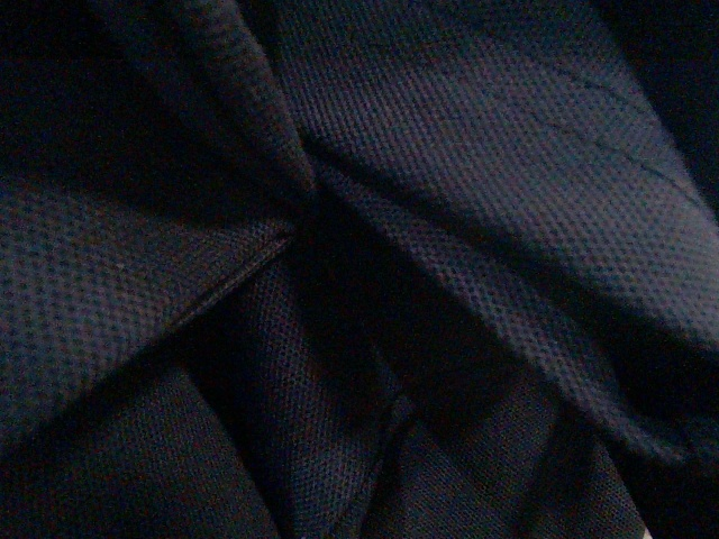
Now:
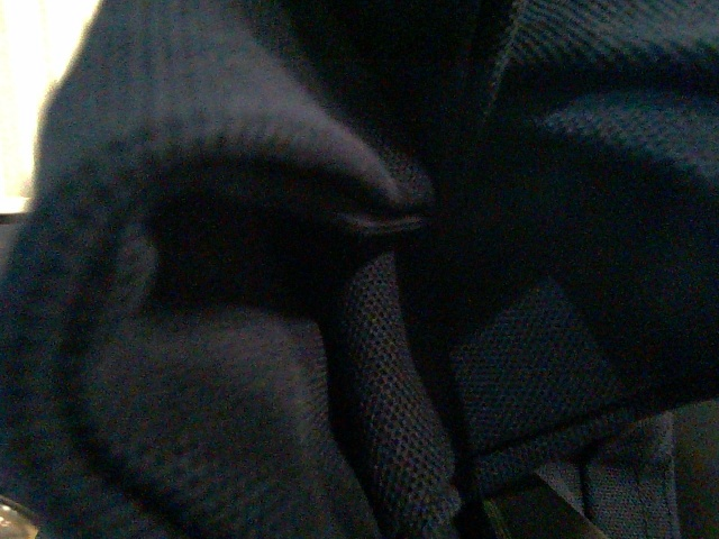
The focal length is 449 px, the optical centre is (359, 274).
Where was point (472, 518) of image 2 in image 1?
on the gripper
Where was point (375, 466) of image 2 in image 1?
on the gripper
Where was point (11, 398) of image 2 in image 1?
out of view
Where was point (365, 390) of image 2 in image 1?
moved
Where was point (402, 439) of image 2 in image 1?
moved
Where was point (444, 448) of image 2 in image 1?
on the gripper
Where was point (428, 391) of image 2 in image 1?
on the gripper
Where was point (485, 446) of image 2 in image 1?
on the gripper
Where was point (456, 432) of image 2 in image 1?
on the gripper
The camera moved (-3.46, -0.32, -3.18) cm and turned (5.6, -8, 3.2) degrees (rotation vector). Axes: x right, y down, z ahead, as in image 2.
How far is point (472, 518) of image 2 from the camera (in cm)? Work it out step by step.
In image 1: it moves with the camera, so can't triangulate
Estimated depth ~ 6.7 cm
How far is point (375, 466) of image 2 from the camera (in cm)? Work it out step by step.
In image 1: it moves with the camera, so can't triangulate
Estimated depth ~ 6.2 cm
